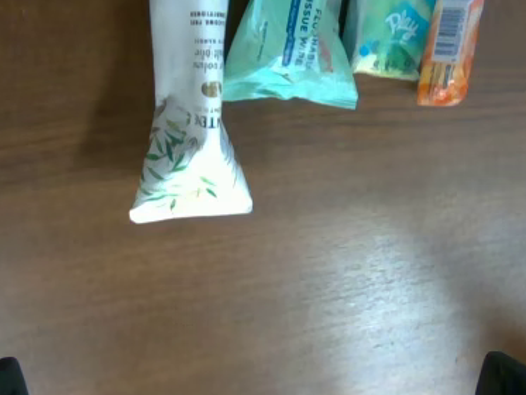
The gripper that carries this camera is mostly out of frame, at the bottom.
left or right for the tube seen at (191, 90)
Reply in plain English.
Left for the tube seen at (191, 90).
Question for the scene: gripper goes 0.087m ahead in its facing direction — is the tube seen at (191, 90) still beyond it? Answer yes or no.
Yes
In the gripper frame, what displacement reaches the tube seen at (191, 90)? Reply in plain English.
Move the gripper 0.032m left, 0.028m up and 0.168m forward.
